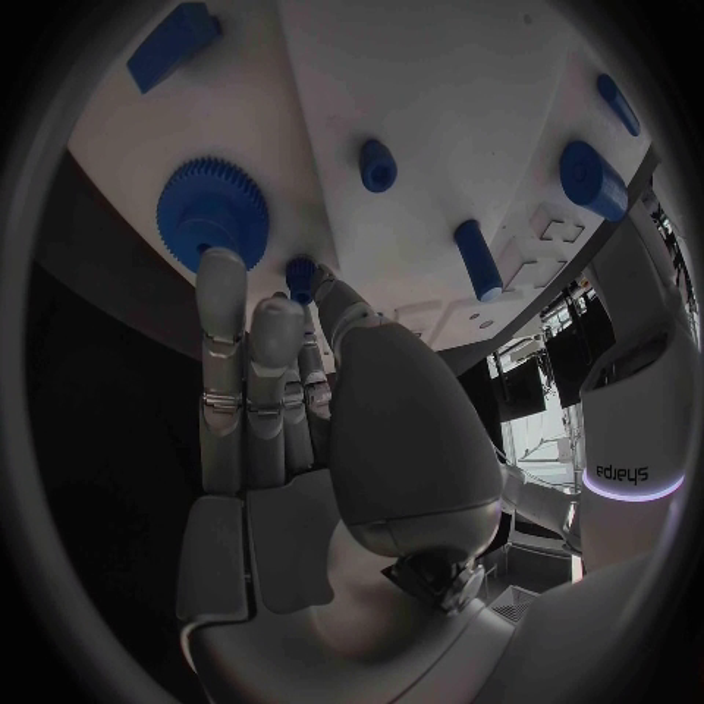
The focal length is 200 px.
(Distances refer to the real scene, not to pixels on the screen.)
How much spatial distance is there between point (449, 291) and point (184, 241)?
0.706 feet

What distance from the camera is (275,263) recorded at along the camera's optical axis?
0.124 m

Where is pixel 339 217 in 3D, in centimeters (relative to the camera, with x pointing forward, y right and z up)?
(8.9, -0.4, 5.3)

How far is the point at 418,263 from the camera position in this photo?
12.2cm

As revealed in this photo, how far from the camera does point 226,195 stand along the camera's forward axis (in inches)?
2.65

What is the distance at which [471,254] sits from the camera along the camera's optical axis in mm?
91

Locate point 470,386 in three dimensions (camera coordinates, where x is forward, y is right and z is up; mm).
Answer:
(1402, 988, -228)

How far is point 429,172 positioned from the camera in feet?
0.230

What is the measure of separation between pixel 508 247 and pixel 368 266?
0.417 feet

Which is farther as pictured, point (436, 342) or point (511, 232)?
point (436, 342)

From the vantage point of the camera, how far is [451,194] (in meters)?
0.079

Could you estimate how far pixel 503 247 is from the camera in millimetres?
129

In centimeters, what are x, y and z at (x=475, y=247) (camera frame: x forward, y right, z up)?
(9.0, 7.1, 4.6)

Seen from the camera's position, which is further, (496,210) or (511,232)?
(511,232)

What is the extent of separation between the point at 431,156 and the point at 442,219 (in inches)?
1.36

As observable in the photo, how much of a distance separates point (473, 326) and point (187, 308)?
34.6 cm

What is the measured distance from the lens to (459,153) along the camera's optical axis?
61mm

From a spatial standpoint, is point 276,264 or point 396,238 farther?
point 276,264

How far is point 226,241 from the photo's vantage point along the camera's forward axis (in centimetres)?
7.7

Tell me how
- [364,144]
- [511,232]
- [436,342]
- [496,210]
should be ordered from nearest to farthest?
[364,144] → [496,210] → [511,232] → [436,342]

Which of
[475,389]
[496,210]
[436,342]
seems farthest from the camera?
[475,389]

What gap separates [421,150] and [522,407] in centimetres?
175.0
